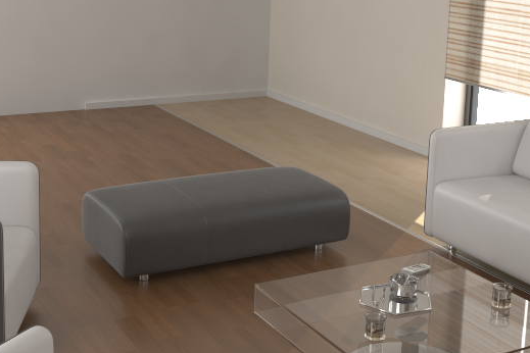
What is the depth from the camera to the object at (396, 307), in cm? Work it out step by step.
Opposite edges: (360, 293), (431, 308)
Actual size across the view ≈ 28.2 cm
Size in the image = √((431 − 360)² + (308 − 293)²) = 73 px
Focal length ≈ 910 px
Distance from the camera = focal length × actual size ÷ size in the image = 910 × 28.2 ÷ 73 = 351.5 cm
